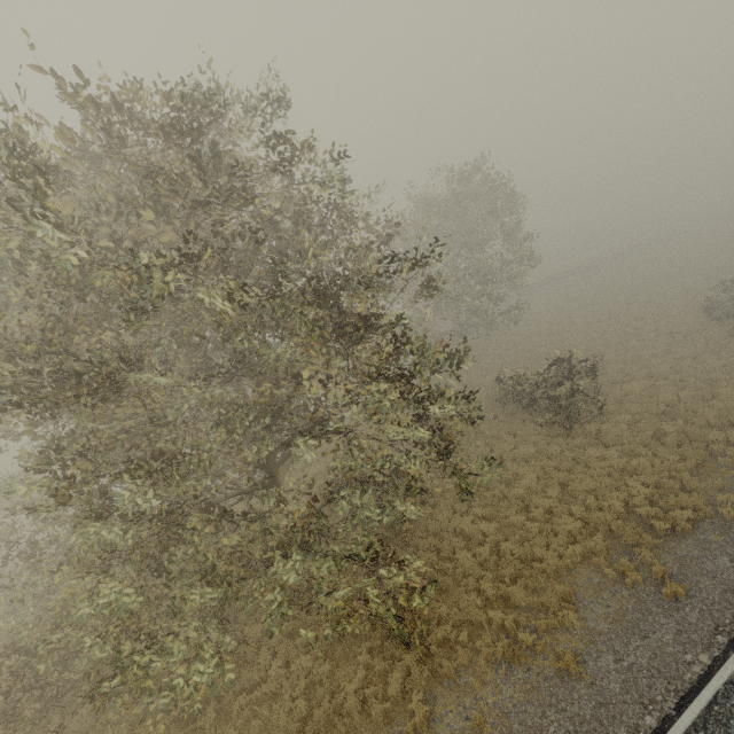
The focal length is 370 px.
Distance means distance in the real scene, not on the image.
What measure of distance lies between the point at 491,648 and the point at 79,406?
12.0 metres

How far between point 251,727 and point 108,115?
14.3m

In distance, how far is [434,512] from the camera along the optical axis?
51.1 feet

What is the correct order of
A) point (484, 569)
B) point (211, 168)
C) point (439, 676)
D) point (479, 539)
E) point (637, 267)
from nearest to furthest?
point (211, 168) < point (439, 676) < point (484, 569) < point (479, 539) < point (637, 267)

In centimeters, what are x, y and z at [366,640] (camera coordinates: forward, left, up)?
(1132, 2, -844)

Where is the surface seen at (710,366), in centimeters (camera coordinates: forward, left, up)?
(2031, -1901, 3)

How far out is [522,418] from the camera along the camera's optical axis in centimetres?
1986

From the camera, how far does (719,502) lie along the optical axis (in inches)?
497

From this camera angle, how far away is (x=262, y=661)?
36.4ft

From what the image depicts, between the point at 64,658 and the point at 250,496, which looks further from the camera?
the point at 64,658

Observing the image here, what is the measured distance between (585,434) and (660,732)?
38.0 feet

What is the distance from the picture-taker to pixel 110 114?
6.46 meters

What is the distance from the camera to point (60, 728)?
10.6 meters

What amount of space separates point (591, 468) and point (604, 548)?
15.0 ft

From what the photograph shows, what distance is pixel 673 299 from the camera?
29.8 meters

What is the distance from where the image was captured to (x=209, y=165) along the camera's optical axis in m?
6.86

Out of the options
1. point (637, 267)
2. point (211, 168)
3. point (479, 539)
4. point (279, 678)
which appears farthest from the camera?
point (637, 267)

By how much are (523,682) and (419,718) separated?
2771 millimetres

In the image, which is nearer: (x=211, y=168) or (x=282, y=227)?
(x=211, y=168)

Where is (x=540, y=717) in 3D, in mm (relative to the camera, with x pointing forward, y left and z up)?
(8578, -4061, -8189)

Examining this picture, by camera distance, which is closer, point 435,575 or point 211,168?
point 211,168
